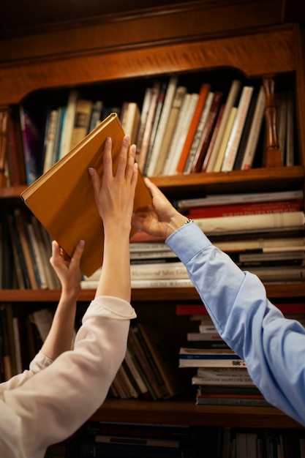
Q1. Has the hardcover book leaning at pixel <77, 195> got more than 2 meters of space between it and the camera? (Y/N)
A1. N

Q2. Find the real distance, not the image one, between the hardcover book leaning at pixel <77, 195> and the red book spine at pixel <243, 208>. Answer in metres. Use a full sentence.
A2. The distance from the hardcover book leaning at pixel <77, 195> to the red book spine at pixel <243, 208> is 0.46 meters.

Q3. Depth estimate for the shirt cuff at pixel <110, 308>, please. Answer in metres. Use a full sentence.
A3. The shirt cuff at pixel <110, 308> is at a depth of 1.17 meters.

